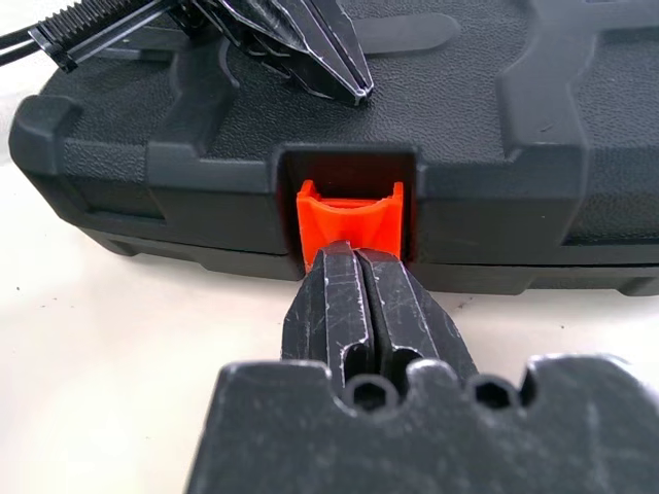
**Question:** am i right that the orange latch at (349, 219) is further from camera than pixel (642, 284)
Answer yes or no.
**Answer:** No

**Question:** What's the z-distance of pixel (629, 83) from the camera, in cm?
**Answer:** 11.0 cm

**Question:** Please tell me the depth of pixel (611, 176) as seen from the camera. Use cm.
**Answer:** 9.8 cm

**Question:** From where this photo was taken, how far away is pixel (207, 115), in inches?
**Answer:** 4.8 in

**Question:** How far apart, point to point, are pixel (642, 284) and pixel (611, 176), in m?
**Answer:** 0.052 m

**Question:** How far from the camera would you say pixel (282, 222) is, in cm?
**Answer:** 11.9 cm

